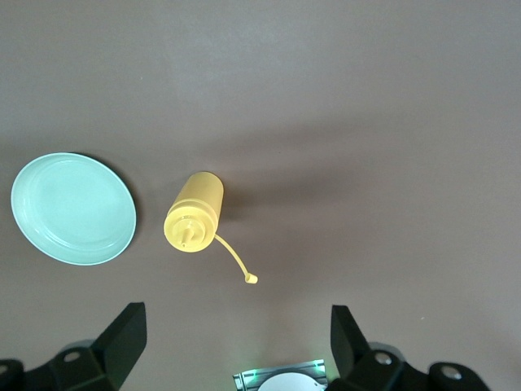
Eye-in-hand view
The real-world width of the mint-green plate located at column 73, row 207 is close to 20 cm.
